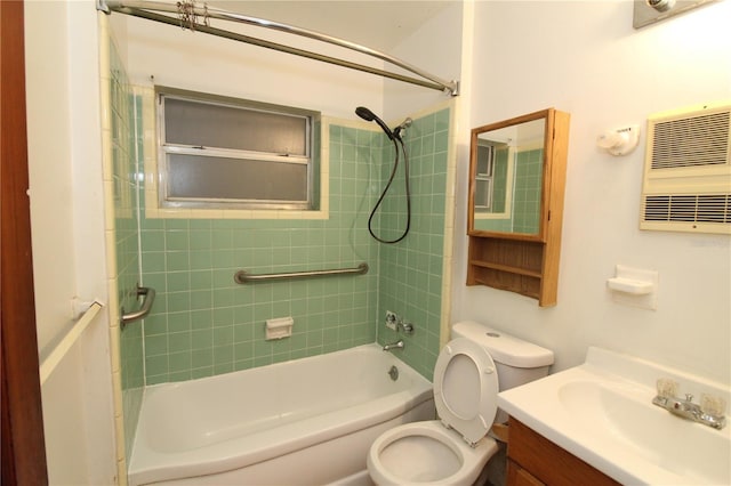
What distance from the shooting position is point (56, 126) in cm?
93

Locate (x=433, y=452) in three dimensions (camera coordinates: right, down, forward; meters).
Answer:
(0.31, 0.94, 1.47)

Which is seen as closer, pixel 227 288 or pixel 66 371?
pixel 66 371

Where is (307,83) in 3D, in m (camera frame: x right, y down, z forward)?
(-0.37, -1.02, 2.10)

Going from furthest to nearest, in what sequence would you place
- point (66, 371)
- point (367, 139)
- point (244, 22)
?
point (367, 139)
point (244, 22)
point (66, 371)

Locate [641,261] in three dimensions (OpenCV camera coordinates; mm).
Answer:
(911, 62, 1078)

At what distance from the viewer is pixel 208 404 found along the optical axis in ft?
6.35

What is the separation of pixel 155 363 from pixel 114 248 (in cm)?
100

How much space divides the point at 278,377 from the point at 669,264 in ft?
6.71

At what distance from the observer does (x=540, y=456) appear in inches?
36.9

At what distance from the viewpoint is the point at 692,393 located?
954mm

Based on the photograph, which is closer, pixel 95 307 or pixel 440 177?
pixel 95 307

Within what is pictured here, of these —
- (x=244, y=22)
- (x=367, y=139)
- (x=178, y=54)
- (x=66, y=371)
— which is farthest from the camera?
(x=367, y=139)

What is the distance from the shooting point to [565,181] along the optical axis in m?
1.29

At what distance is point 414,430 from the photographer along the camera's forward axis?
1516 millimetres

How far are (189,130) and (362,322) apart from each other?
1.68 m

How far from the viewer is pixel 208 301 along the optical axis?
6.32 ft

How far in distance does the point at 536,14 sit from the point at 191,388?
8.43 feet

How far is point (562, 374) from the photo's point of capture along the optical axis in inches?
45.4

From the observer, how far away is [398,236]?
7.22 feet

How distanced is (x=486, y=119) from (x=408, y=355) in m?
1.46

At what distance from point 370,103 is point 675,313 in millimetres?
1995

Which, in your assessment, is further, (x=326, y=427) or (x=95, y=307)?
(x=326, y=427)
